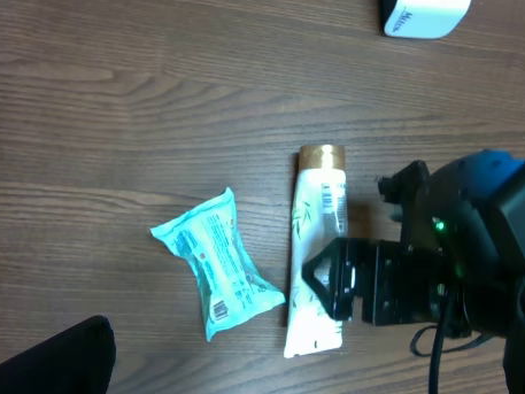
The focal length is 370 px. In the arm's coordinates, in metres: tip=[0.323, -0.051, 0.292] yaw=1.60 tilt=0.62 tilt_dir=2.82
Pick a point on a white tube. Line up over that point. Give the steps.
White tube: at (318, 207)
Where the gripper would land: (234, 274)
Error right in the picture: about 0.078 m
Error up in the picture: about 0.066 m
Picture right, in the arm's axes = (cos(yaw), sin(yaw)) = (cos(1.60), sin(1.60)) = (-0.029, 1.000)
Picture up, in the arm's axes = (-sin(yaw), cos(yaw)) = (-1.000, -0.029)
Move = error right * picture right + error up * picture up = 0.078 * (-0.029, 1.000) + 0.066 * (-1.000, -0.029) = (-0.068, 0.076) m
Goal = tip + move = (0.323, -0.051) + (-0.068, 0.076) = (0.255, 0.025) m
Distance to move = sqrt((-0.068)^2 + 0.076^2) = 0.102 m
Lined up before moving (within 0.02 m)? 0.102 >= 0.02, so no
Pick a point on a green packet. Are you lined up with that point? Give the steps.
Green packet: at (201, 236)
Where the gripper would land: (234, 274)
Error right in the picture: about -0.032 m
Error up in the picture: about 0.035 m
Picture right, in the arm's axes = (cos(yaw), sin(yaw)) = (cos(1.60), sin(1.60)) = (-0.029, 1.000)
Picture up, in the arm's axes = (-sin(yaw), cos(yaw)) = (-1.000, -0.029)
Move = error right * picture right + error up * picture up = -0.032 * (-0.029, 1.000) + 0.035 * (-1.000, -0.029) = (-0.034, -0.033) m
Goal = tip + move = (0.323, -0.051) + (-0.034, -0.033) = (0.289, -0.084) m
Distance to move = sqrt((-0.034)^2 + (-0.033)^2) = 0.047 m
Lined up (within 0.02 m)? 0.047 >= 0.02, so no
